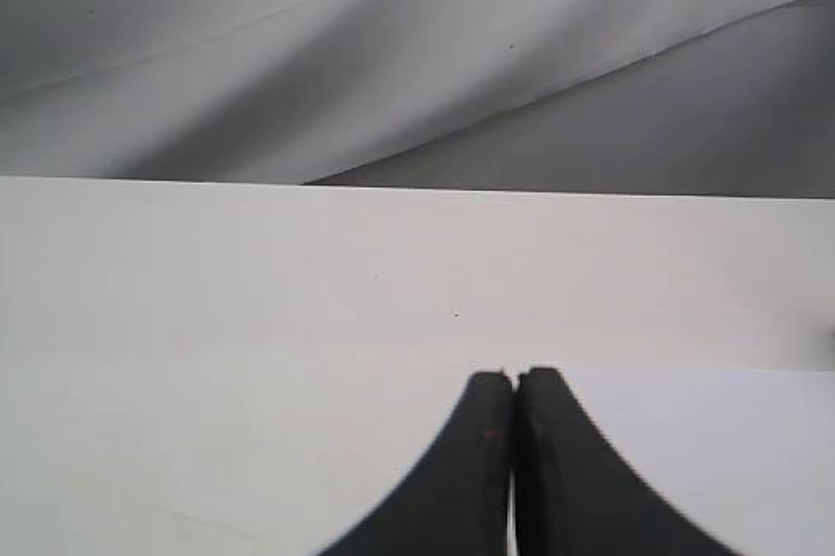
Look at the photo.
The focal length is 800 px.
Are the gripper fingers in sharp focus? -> No, the gripper fingers look blurry.
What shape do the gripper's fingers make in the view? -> They narrow toward their tips, making a rough triangle with a blunt top.
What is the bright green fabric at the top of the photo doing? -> The fabric is grey, not green; it hangs in folds.
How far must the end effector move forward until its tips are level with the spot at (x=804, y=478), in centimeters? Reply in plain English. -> 25.5 cm ahead.
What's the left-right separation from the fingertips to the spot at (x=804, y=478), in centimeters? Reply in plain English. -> Estimate: 15.4 cm to the right.
